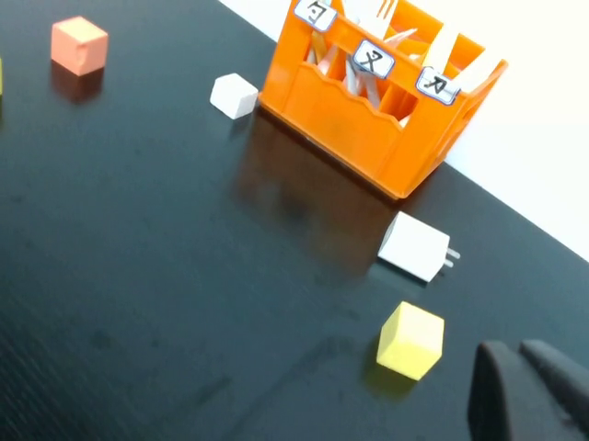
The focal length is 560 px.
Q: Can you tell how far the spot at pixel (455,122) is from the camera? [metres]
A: Approximately 0.524 m
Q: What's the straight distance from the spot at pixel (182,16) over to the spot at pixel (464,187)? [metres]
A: Approximately 0.392 m
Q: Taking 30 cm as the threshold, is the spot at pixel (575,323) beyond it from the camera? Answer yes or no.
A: Yes
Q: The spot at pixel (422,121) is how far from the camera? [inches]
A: Approximately 20.5 in
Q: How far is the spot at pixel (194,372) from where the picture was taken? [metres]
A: Approximately 0.360 m
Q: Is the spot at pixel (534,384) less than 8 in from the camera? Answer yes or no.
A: Yes
